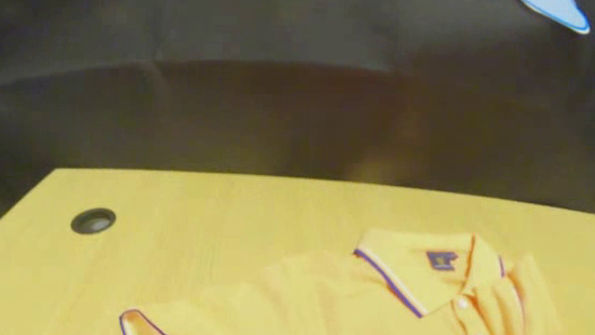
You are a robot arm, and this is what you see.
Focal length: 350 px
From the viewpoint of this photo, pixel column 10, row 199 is 50.2cm away.
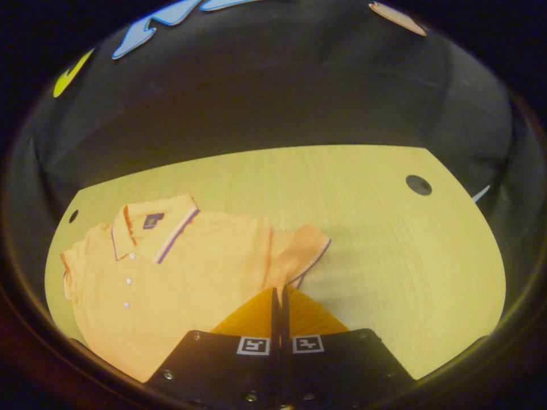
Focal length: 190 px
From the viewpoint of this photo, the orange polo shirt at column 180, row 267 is 18.8cm away.
